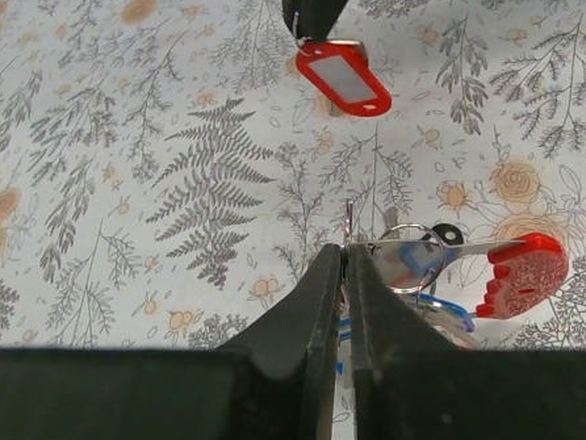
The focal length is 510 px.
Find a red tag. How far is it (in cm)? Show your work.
Location: (335, 66)
Opposite edges: (327, 97), (364, 57)
Span in the image = √((364 − 327)² + (97 − 57)²) = 54 px
Real span ≈ 1.9 cm
Depth = focal length × real span ÷ span in the image = 510 × 1.9 ÷ 54 = 17.9 cm
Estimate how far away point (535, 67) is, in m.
0.345
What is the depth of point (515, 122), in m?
0.329
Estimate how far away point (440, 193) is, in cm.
32.0
